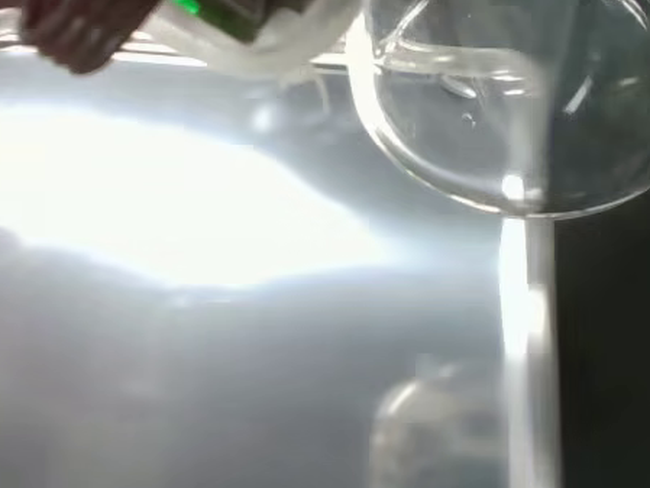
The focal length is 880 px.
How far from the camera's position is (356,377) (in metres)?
0.286

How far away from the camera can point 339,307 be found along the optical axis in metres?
0.302

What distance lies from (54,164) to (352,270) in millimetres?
126

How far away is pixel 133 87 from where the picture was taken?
372 millimetres

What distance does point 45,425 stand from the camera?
283mm

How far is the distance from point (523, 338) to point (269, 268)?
0.298 feet

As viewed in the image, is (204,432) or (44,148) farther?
(44,148)

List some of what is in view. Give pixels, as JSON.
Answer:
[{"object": "beaker", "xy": [543, 84]}]

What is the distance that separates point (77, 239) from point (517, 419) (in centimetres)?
16.7

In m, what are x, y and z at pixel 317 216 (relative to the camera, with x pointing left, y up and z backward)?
(0.003, 0.010, -0.327)

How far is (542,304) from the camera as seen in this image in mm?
299

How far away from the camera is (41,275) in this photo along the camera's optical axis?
12.50 inches

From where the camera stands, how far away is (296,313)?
0.991 ft

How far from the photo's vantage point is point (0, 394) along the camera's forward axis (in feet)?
0.953

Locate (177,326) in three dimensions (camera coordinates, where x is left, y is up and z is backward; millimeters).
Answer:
(49, -28, -302)

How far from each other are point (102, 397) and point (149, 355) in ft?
0.064

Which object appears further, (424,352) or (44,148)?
(44,148)
